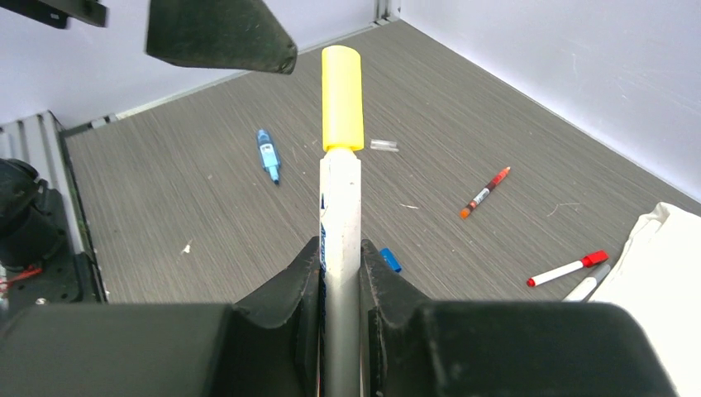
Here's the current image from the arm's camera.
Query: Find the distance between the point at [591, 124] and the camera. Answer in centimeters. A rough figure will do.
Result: 58 centimeters
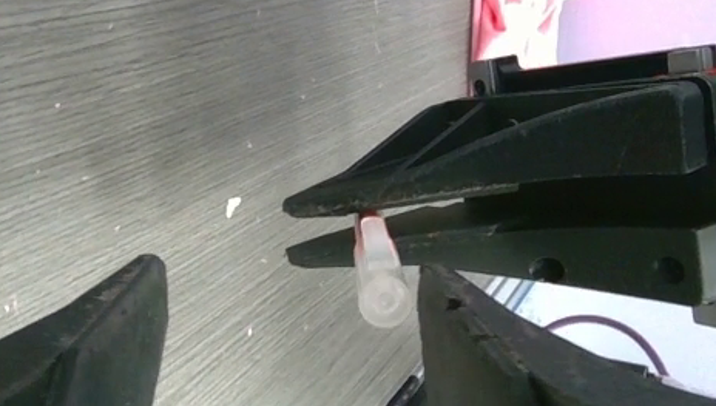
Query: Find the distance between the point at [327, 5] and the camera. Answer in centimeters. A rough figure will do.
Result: 32 centimeters
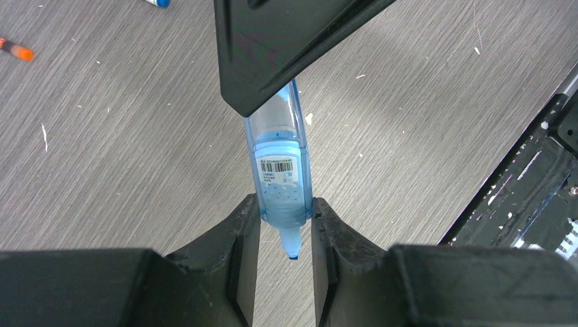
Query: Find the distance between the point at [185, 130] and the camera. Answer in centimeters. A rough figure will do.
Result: 27 centimeters
